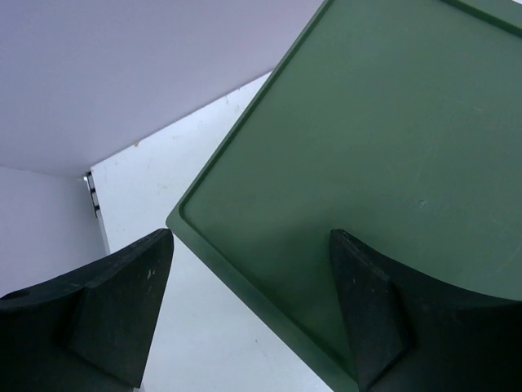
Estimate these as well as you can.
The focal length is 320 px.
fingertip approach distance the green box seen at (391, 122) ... 1.7 inches
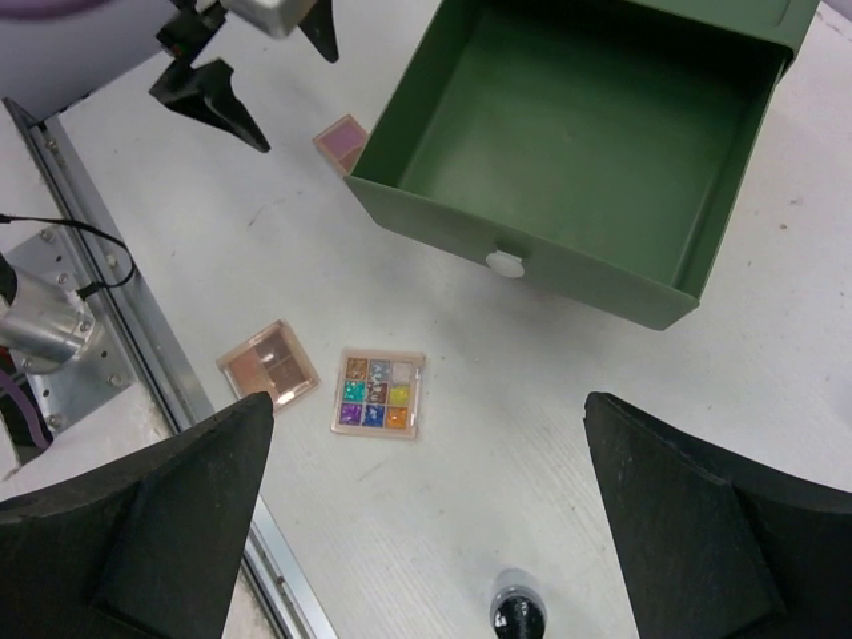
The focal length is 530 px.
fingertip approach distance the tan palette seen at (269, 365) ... 7.6 inches
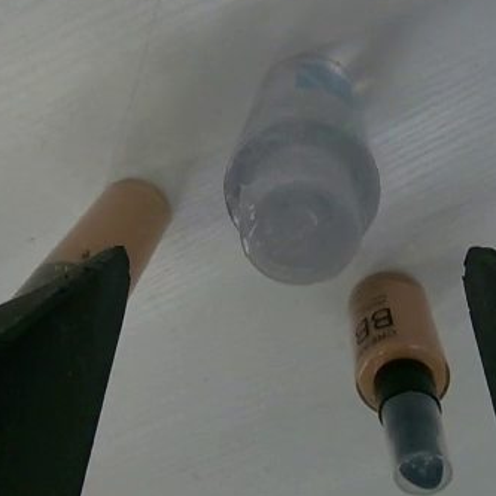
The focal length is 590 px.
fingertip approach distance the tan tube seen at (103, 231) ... 1.6 inches
